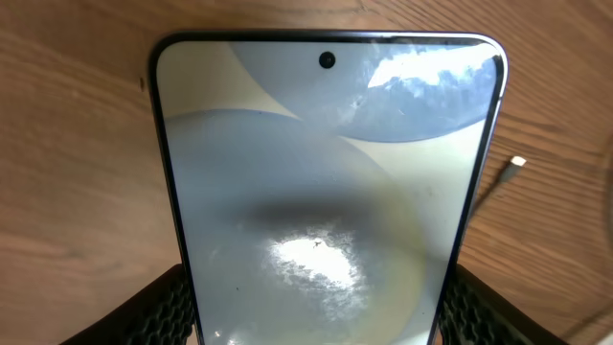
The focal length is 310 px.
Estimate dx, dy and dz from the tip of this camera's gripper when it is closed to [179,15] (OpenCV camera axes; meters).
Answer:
(-0.089, -0.145, 0.122)

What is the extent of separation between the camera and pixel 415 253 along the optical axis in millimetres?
81

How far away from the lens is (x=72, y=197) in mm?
260

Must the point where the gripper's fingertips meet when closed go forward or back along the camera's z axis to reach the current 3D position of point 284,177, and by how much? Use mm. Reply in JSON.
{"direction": "back", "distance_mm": 22}

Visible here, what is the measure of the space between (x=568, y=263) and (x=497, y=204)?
16.0cm

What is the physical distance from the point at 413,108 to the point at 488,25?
0.250 metres

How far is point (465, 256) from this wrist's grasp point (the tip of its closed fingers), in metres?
0.324

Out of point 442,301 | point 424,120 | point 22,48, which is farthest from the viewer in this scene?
point 22,48

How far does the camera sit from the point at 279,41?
64 mm

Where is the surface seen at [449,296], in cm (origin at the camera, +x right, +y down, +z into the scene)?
(4.1, 3.5, 8.8)

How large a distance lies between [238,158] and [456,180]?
5.1cm

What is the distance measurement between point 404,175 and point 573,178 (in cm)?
37.5

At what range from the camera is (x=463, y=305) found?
8.1 cm

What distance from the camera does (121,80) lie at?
0.749ft

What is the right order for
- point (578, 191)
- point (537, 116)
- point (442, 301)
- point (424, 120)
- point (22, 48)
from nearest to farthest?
point (424, 120), point (442, 301), point (22, 48), point (537, 116), point (578, 191)

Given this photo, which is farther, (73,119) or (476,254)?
(476,254)

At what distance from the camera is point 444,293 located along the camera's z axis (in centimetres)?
8.8

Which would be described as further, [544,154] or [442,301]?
[544,154]

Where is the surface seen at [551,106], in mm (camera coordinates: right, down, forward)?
(234, -63, 295)

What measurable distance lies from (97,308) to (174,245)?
0.110m

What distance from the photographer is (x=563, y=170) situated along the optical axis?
0.329 m

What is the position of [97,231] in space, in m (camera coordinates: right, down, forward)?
(-0.187, 0.052, 0.275)

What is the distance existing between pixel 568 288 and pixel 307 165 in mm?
512

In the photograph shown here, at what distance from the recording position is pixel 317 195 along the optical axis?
0.075 metres

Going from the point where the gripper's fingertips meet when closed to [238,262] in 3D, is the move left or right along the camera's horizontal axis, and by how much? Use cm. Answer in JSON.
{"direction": "left", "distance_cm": 1.7}

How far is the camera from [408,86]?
6.5cm
